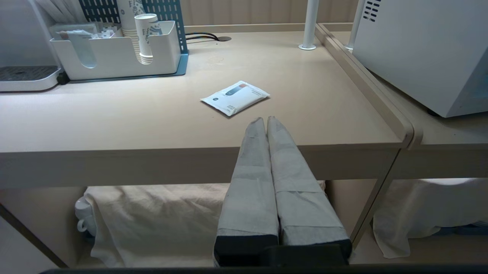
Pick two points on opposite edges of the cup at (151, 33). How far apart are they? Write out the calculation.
Actual span: about 5.7 cm
Endpoints: (138, 36), (162, 32)
Span in pixels = sqrt((162 - 138)^2 + (36 - 32)^2) = 24 px
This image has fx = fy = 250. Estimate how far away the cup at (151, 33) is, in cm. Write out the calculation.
Depth = focal length * actual span / span in pixels = 250 * 5.7 / 24 = 59.4 cm
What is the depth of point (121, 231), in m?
0.760
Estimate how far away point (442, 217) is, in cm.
74.2
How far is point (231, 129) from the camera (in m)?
0.466
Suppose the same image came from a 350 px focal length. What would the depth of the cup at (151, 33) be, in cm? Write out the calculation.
Depth = focal length * actual span / span in pixels = 350 * 5.7 / 24 = 83.1 cm
